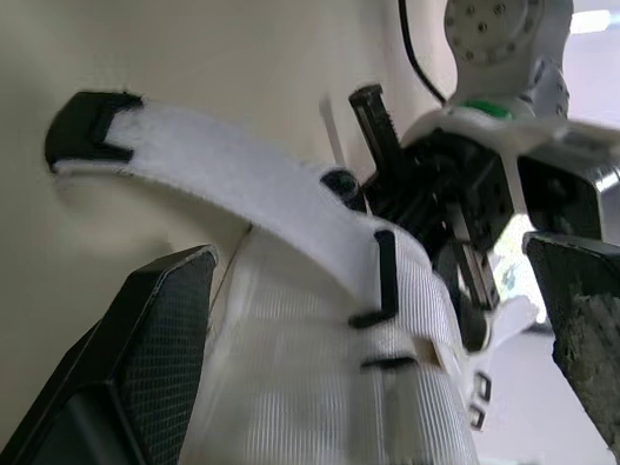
- Which is more close to camera, pixel (360, 332) or pixel (412, 217)?
- pixel (360, 332)
- Distance from camera to pixel (542, 105): does it exceed 50 cm? Write 1 for yes and 0 for no.
- 0
- Let me know the depth of pixel (393, 259). No need to be exact.
- 13 cm
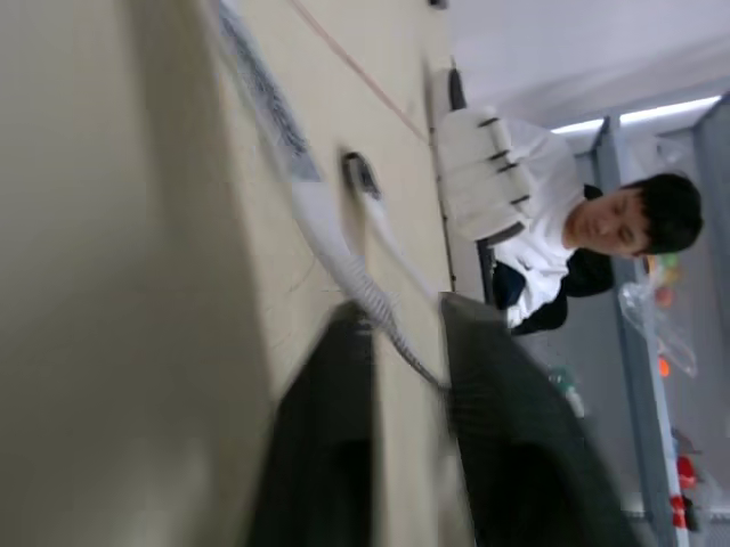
- Which is more close to camera, pixel (366, 115) or pixel (100, 54)?
- pixel (100, 54)
- Distance from camera to pixel (197, 59): does it exceed 11 cm? Write 1 for yes and 0 for no.
- 0
- Let me know the depth of pixel (347, 204). No need to be exact.
- 15 cm
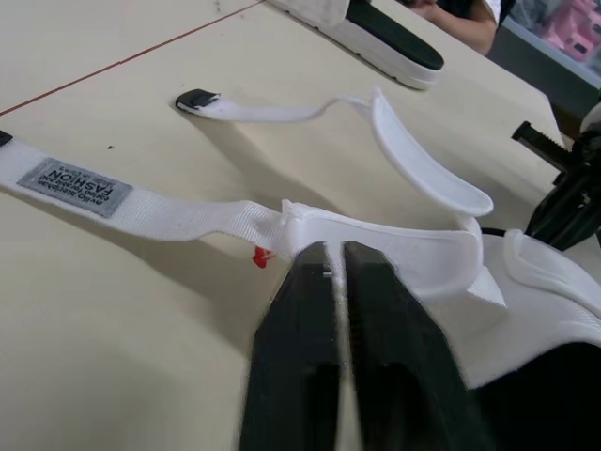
- Which is more close to camera, pixel (206, 338) or pixel (258, 136)?
- pixel (206, 338)
- Distance from camera to pixel (13, 172): does it exceed 7.5 cm? Write 1 for yes and 0 for no.
- 1
- Let me know the depth of pixel (425, 256). No need to be exact.
- 13 cm
